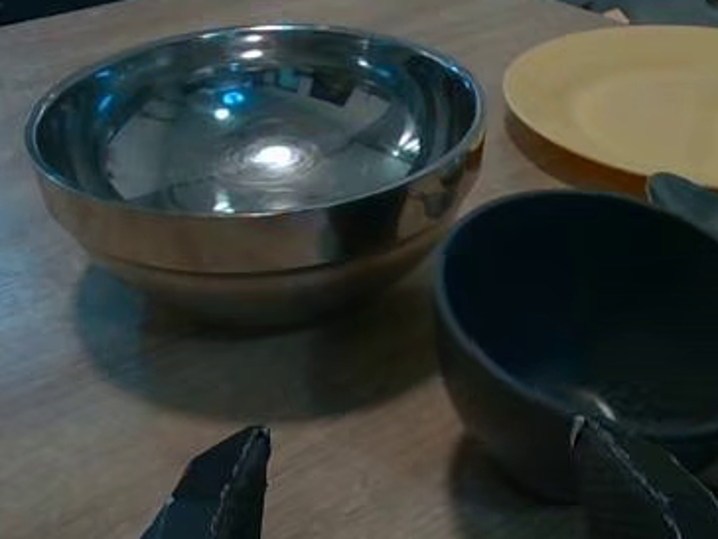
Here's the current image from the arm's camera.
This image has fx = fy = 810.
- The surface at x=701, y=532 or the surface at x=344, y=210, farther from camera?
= surface at x=344, y=210
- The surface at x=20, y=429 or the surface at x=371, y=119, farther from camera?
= surface at x=371, y=119
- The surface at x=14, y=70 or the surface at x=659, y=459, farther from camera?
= surface at x=14, y=70
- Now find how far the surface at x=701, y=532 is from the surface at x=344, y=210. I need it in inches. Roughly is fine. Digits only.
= 8
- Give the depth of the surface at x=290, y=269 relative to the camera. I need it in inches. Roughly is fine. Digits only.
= 11
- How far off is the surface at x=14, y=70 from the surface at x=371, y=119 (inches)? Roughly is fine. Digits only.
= 12
